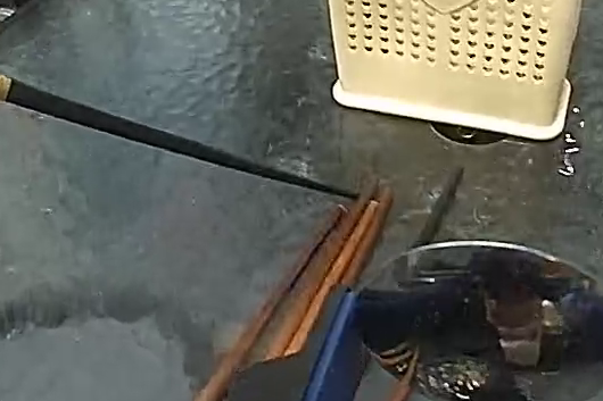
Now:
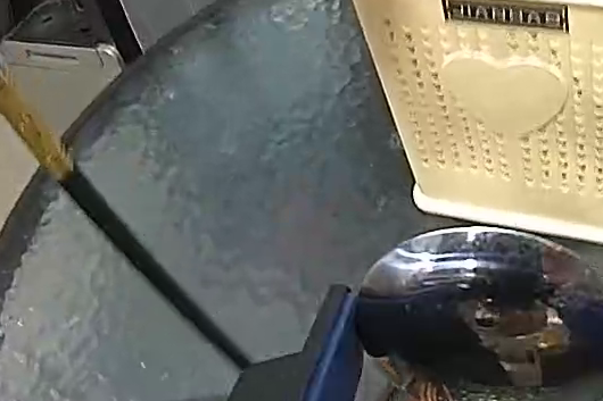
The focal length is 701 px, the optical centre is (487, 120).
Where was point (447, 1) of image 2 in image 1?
out of view
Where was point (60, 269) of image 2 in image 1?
out of view
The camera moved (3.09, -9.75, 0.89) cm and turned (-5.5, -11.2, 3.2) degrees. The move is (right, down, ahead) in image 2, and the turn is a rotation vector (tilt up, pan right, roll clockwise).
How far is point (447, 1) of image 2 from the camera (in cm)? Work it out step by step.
Match in image 1: out of view, so can't triangulate
Estimated depth ≈ 28.8 cm
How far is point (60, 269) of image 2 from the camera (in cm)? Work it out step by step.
Match in image 1: out of view, so can't triangulate
Estimated depth ≈ 39.4 cm
